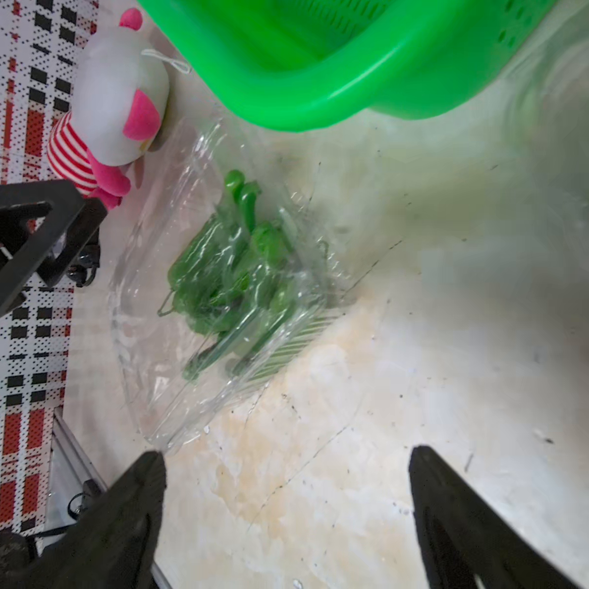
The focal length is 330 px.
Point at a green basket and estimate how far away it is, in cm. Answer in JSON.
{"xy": [304, 80], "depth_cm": 9.6}
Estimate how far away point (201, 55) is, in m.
0.138
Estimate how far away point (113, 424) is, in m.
0.429
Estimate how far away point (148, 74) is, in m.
0.315
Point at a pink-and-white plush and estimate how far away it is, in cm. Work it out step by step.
Location: (101, 136)
Endpoints: (73, 89), (160, 123)
Size in the image = sqrt((160 - 73)^2 + (123 - 89)^2) = 93 px
Actual size ≈ 9.1 cm
Depth = focal length * actual size / size in the image = 330 * 9.1 / 93 = 32.3 cm
